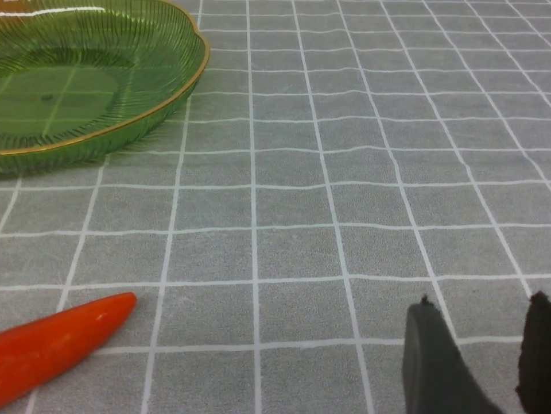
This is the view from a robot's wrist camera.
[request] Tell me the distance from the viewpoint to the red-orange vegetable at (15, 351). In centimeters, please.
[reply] 21.1 cm
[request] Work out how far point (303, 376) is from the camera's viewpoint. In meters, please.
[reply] 0.232 m
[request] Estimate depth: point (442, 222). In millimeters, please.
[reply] 308 mm
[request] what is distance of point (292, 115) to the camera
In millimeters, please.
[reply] 390 mm
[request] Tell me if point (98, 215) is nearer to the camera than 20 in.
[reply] yes
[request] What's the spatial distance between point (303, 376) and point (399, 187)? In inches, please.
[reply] 5.8 in
